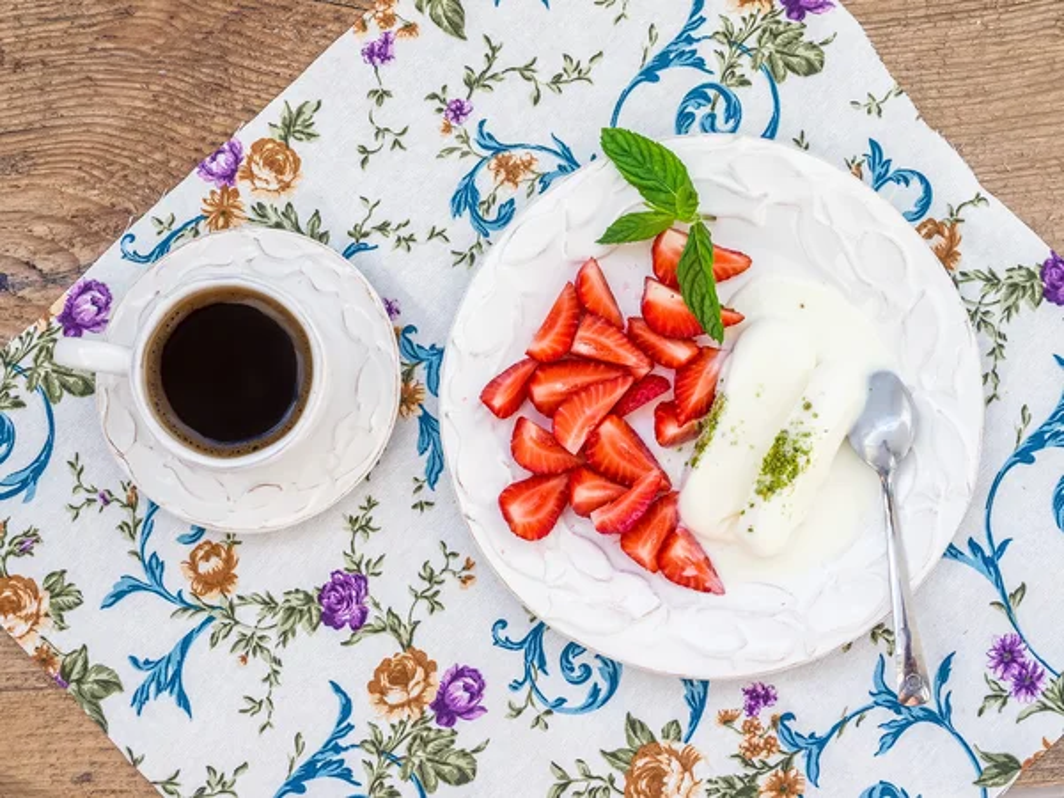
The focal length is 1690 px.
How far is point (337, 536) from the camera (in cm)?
81.4
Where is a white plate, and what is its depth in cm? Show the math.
Location: (788, 243)
Edge pixels: (575, 637), (857, 185)
Span in pixels = √((857 − 575)² + (637 − 185)²) = 533 px
True span ≈ 24.7 cm
Depth = focal length × true span / span in pixels = 1690 × 24.7 / 533 = 78.3 cm
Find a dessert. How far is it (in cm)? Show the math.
Location: (786, 428)
Edge pixels: (751, 566), (818, 286)
Span in pixels = √((818 − 751)² + (566 − 286)²) = 288 px
True span ≈ 13.3 cm
Depth = focal length × true span / span in pixels = 1690 × 13.3 / 288 = 78.0 cm
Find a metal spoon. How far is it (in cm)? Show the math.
Location: (885, 456)
Edge pixels: (878, 371), (914, 704)
Span in pixels = √((914 − 878)² + (704 − 371)²) = 335 px
True span ≈ 15.4 cm
Depth = focal length × true span / span in pixels = 1690 × 15.4 / 335 = 77.7 cm
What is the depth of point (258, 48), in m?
0.82
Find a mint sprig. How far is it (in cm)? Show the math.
Location: (664, 215)
Edge pixels: (619, 128), (722, 341)
Span in pixels = √((722 − 619)² + (341 − 128)²) = 237 px
True span ≈ 10.7 cm
Depth = focal length × true span / span in pixels = 1690 × 10.7 / 237 = 76.3 cm
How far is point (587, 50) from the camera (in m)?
0.82
